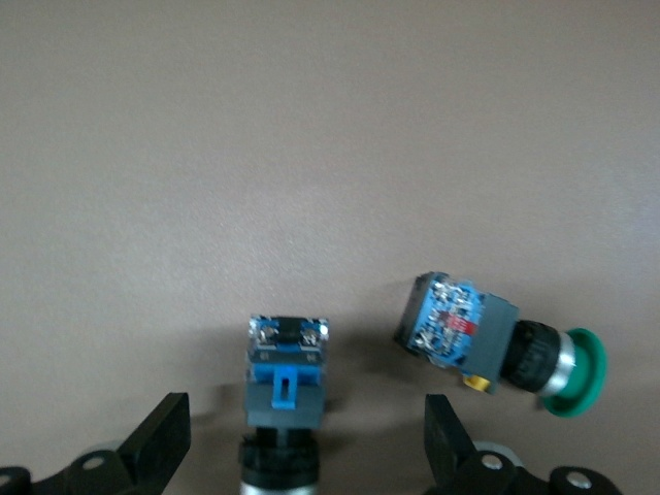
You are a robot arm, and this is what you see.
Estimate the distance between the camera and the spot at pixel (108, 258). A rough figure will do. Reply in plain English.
The estimated depth of the spot at pixel (108, 258) from the camera is 18 cm.

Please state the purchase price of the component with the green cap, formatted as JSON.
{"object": "component with the green cap", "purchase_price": null, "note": "The price cannot be determined from the photo."}

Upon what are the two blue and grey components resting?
A plain greyish-beige surface

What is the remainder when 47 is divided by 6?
The remainder is 5.

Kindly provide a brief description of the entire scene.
Two components with blue and grey housings and black collars rest on a plain, light greyish-beige surface. One is tilted and has a green end, while the other stands upright in the frame and is cut off by the bottom edge. Black gripper fingers are visible in the lower corners.

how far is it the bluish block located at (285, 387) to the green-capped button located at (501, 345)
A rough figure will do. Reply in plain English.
A string stretched from the bluish block located at (285, 387) to the green-capped button located at (501, 345) would measure 9 cm.

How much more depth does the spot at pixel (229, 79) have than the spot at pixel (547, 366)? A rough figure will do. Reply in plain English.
The depth offset of the spot at pixel (229, 79) relative to the spot at pixel (547, 366) is 3 cm.

